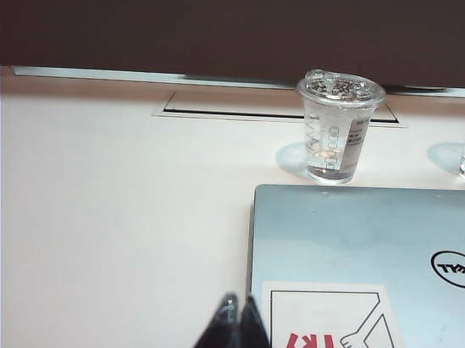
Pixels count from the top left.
Input: Along the viewing direction, how far away is the lid seen at x=324, y=86? Use m. Return JSON.
Output: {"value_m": 0.414}
Input: remaining fingertip advance to the grey Dell laptop seen at x=454, y=255? Use m. Return JSON.
Output: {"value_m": 0.177}
Input: Does the lid seen at x=324, y=86 lie on the left-hand or right-hand side of the gripper? Return JSON.
Output: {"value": "right"}
Input: What's the left-right separation from the fingertips to the grey Dell laptop seen at x=454, y=255? Use m. Return JSON. Count left as positive.
Output: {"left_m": -0.153}
